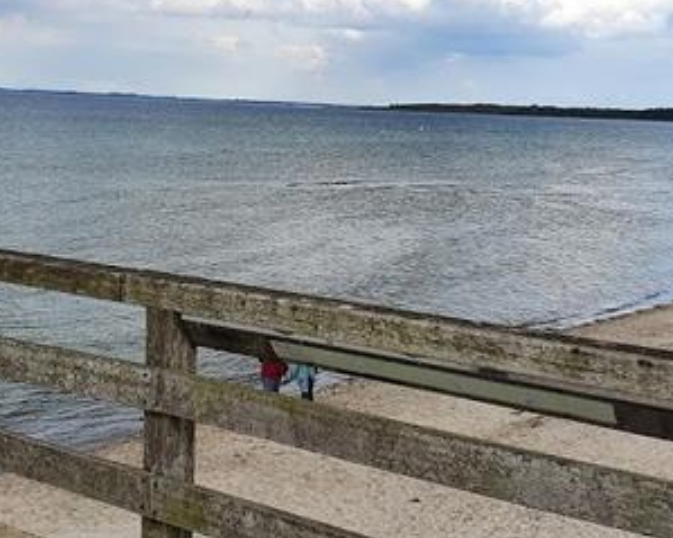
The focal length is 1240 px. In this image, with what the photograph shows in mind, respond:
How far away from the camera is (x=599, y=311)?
32.7 m

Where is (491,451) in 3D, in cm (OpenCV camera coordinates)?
(44, 52, 360)

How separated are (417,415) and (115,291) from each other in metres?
15.6

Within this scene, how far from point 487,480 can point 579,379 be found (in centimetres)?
44

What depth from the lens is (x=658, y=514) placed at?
3305 mm

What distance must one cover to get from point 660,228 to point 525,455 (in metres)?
56.6

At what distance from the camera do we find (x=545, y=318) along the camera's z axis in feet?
103

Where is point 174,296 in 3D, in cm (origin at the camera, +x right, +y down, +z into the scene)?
(-55, 9, 420)

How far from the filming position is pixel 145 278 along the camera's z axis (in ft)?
14.0

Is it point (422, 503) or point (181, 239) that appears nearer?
point (422, 503)

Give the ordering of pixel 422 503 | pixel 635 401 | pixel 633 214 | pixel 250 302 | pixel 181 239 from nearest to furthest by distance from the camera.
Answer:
pixel 635 401 → pixel 250 302 → pixel 422 503 → pixel 181 239 → pixel 633 214

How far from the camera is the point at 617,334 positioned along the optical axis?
27.2 m

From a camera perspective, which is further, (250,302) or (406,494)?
(406,494)

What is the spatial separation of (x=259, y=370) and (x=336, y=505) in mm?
7838

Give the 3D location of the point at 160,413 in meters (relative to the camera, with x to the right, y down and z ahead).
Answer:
(-0.62, 0.51, 4.35)

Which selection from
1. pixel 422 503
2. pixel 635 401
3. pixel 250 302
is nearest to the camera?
pixel 635 401

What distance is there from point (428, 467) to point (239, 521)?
81 cm

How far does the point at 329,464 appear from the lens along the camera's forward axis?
16.4 m

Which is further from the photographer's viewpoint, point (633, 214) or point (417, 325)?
point (633, 214)

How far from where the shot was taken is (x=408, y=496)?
48.6 feet

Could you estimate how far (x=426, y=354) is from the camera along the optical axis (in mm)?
3644

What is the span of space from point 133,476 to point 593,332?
23914 millimetres

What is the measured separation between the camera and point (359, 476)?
15.8 meters
